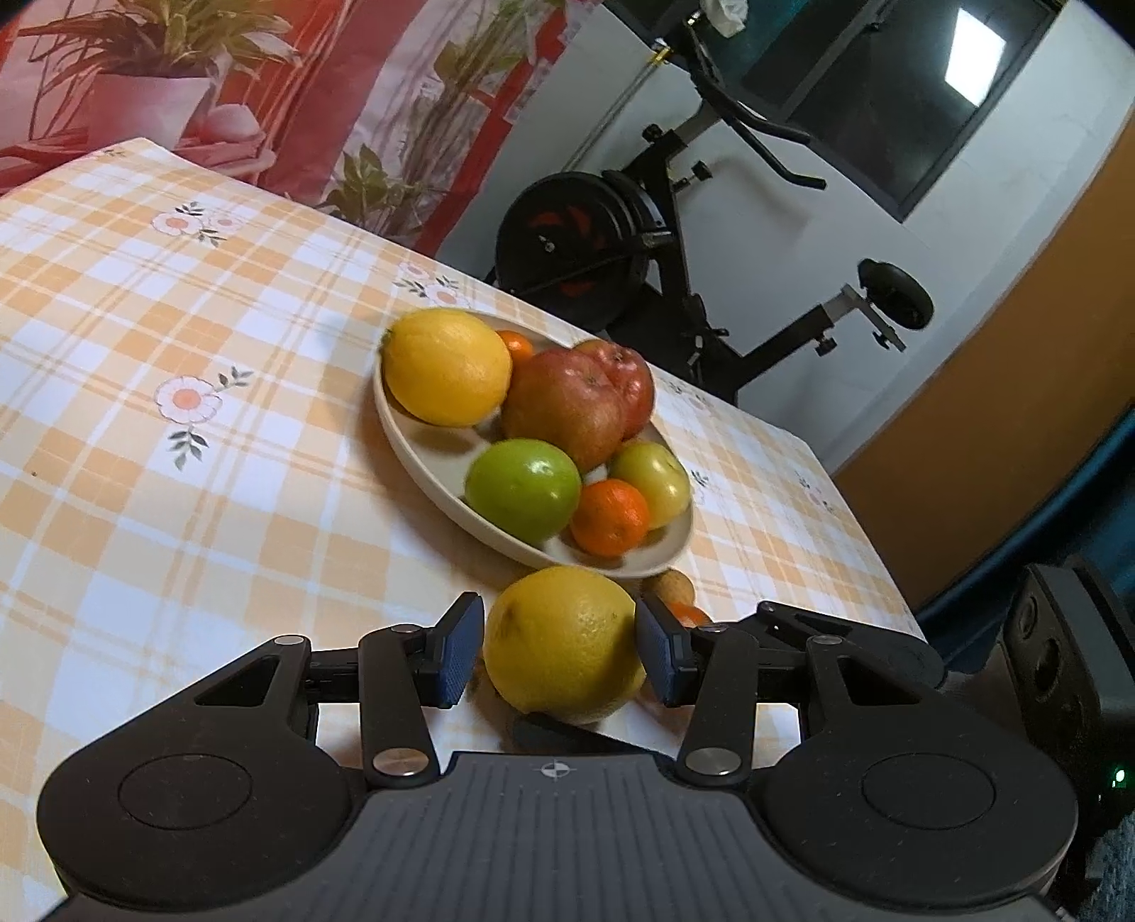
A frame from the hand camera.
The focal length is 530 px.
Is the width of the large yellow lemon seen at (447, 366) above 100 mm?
No.
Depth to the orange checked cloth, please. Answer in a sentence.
From the lens, the orange checked cloth is about 169 mm away.
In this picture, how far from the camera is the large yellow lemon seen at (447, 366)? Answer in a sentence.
The z-distance from the camera to the large yellow lemon seen at (447, 366) is 232 mm.
